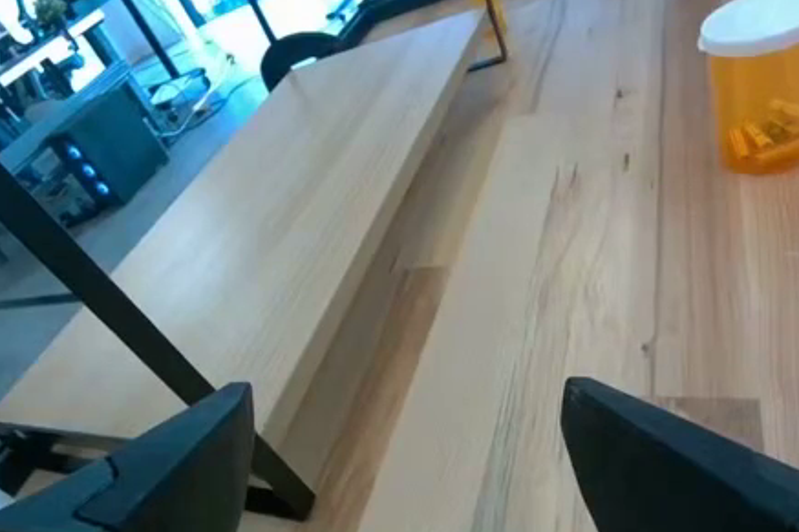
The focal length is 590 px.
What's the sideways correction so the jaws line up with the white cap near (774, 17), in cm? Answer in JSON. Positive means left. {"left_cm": -15.5}
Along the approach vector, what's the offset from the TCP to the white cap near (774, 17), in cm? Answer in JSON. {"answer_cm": 15.9}
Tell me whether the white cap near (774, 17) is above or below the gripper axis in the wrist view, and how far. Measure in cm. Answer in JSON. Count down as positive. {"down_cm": -8.3}
